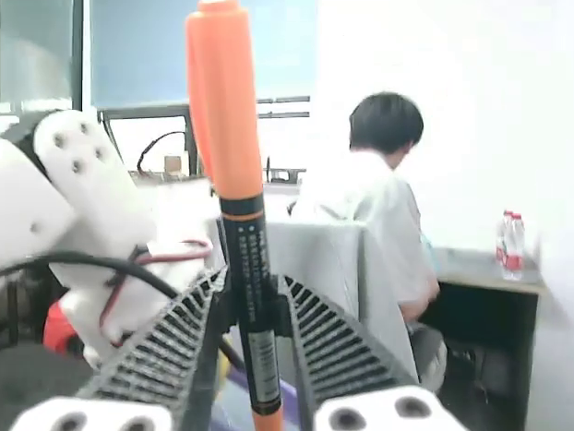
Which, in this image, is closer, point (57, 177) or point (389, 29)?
point (57, 177)

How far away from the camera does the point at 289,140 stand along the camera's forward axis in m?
2.840

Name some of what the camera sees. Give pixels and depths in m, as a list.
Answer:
- marker (232, 149): 0.100 m

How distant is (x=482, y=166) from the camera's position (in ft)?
6.020

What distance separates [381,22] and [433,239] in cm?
106.5

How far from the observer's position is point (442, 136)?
1.917 metres

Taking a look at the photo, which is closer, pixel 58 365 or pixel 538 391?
pixel 58 365

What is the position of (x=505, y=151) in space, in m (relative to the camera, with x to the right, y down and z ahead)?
(0.917, -0.268, 1.781)

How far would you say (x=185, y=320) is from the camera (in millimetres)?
104

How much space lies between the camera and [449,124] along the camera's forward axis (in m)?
1.896

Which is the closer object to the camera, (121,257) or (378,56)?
(121,257)

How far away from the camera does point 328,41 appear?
7.043ft

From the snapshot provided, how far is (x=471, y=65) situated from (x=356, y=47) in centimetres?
54.8

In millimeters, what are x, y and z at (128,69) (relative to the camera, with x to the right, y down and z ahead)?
(-1097, -1011, 2880)

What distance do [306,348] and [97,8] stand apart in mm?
3548

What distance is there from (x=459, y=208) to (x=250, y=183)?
1.955 metres

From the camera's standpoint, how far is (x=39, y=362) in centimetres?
57.6

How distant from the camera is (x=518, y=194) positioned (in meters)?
1.755
